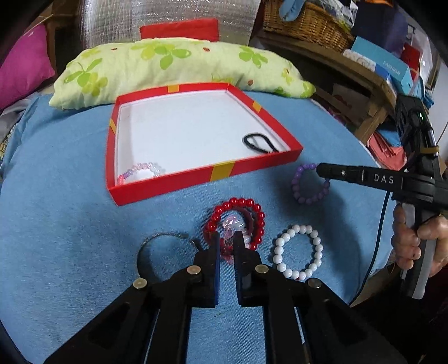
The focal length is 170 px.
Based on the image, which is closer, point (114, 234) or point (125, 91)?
point (114, 234)

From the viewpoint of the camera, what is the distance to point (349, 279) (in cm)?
15.5

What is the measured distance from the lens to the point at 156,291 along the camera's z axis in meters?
0.068

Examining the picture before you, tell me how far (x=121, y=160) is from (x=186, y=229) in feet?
0.436

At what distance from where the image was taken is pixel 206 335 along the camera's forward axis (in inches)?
4.43

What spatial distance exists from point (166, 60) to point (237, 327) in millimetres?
477

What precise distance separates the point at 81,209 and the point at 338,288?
0.320 meters

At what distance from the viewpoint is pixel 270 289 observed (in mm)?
65

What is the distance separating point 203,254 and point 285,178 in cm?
17.4

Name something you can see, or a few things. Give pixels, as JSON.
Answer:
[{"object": "red cushion", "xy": [179, 29]}, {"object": "blue cloth", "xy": [70, 224]}]

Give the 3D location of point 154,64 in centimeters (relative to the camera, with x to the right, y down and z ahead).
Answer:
(-15.7, -28.8, 28.4)

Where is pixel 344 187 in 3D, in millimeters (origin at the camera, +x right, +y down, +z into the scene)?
(210, -8, 247)

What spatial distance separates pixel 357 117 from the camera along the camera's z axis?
56.1 cm

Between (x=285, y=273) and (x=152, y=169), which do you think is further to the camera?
(x=152, y=169)

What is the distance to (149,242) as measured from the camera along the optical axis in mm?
150

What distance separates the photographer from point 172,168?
0.670ft

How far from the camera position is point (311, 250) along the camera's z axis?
17.2 centimetres

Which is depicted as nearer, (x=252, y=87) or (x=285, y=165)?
(x=285, y=165)
